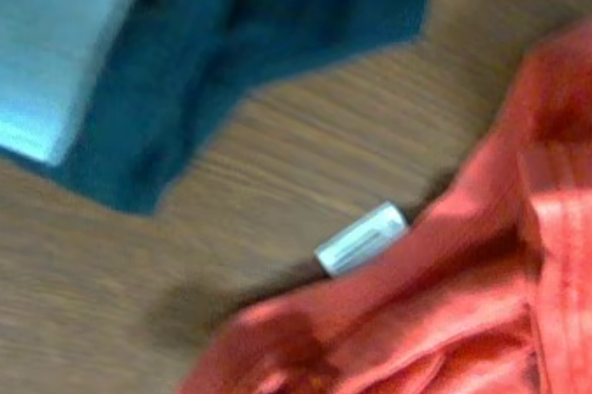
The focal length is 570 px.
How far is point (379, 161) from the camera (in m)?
0.202
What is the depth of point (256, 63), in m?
0.157
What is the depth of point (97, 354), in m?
0.189
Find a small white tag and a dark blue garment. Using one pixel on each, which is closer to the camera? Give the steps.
Small white tag: at (354, 246), depth ≈ 20.8 cm
Dark blue garment: at (265, 2), depth ≈ 15.2 cm
Comparison: 15.2 < 20.8
Closer to the camera: dark blue garment
